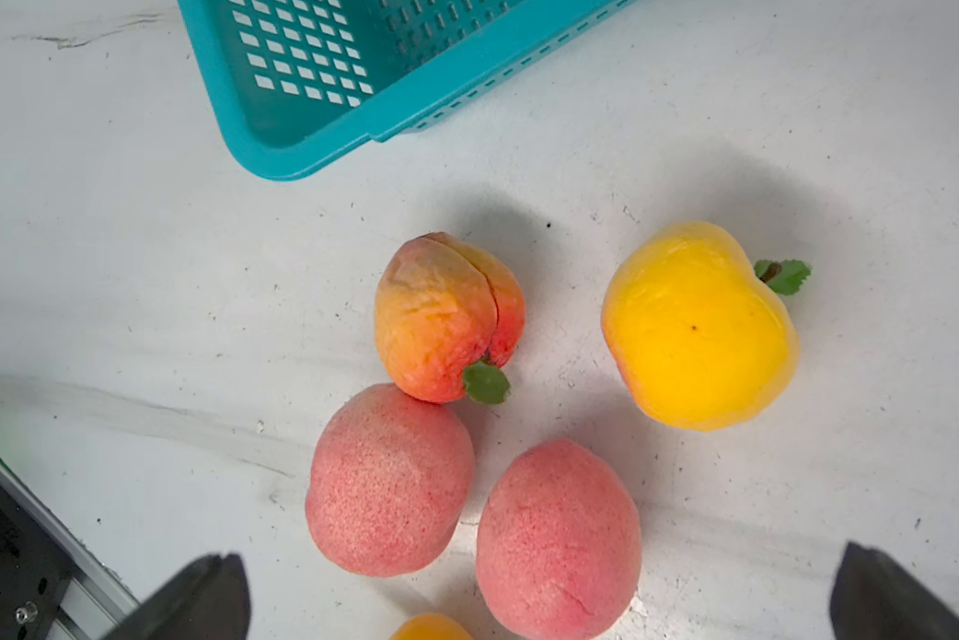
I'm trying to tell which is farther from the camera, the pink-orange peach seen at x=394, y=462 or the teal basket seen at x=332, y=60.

the teal basket

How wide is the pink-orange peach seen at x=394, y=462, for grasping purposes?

68 millimetres

